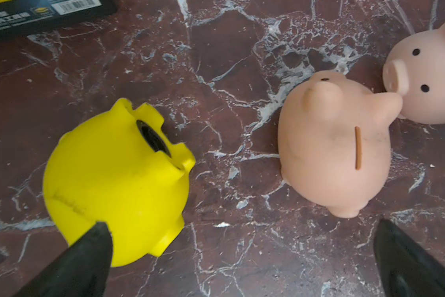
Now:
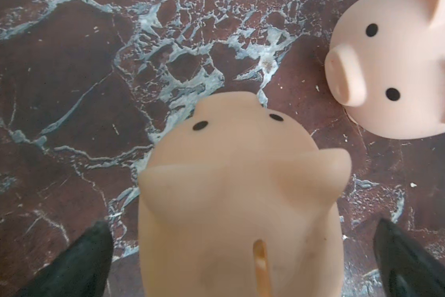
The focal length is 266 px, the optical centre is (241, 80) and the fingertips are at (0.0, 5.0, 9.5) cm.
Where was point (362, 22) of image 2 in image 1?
[410, 47]
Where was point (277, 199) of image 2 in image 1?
[366, 112]
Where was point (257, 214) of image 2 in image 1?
[356, 115]
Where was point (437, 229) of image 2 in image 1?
out of view
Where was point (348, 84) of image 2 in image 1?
[398, 81]
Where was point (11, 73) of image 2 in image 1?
[198, 44]
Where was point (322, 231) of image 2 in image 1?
[383, 134]
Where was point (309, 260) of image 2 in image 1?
[378, 142]
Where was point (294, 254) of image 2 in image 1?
[372, 136]
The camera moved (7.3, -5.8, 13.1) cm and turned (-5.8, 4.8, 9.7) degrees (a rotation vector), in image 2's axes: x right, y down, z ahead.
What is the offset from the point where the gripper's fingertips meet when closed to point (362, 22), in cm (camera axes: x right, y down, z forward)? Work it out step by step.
Same point in image 1: (410, 47)
Lens distortion: small
Corrected for the turn = (410, 47) rotated by (5.8, -4.8, -9.7) degrees = (374, -4)
Parallax in y = -4 - 22 = -26 px
Pixels from centre = -4 - 80 = -84 px
Depth = (focal length · move down - pixels from centre · move ahead) / parallax = (266 · (-5.8) - (-84) · 13.1) / (-26) = (-1542.8 - (-1100.4)) / (-26) = -442.4 / (-26) = 17.0 cm
Right of the camera ≈ 7.7 cm
Down from the camera ≈ -3.4 cm
From the fingertips = (right, down, depth) - fingertips = (7.7, -3.4, 17.0) - (0.0, 5.0, 9.5) = (7.7, -8.4, 7.5) cm
Between the fingers? no
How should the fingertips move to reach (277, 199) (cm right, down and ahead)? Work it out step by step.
Same point in image 1: (366, 112)
Lens distortion: small
Corrected for the turn = (366, 112) rotated by (5.8, -4.8, -9.7) degrees = (341, 66)
Parallax in y = 66 - 199 = -133 px
Pixels from centre = 66 - 80 = -14 px
Depth = (focal length · move down - pixels from centre · move ahead) / parallax = (266 · (-5.8) - (-14) · 13.1) / (-133) = (-1542.8 - (-183.4)) / (-133) = -1359.4 / (-133) = 10.2 cm
Right of the camera ≈ 1.4 cm
Down from the camera ≈ 4.3 cm
From the fingertips = (right, down, depth) - fingertips = (1.4, 4.3, 10.2) - (0.0, 5.0, 9.5) = (1.4, -0.7, 0.7) cm
Between the fingers? maybe
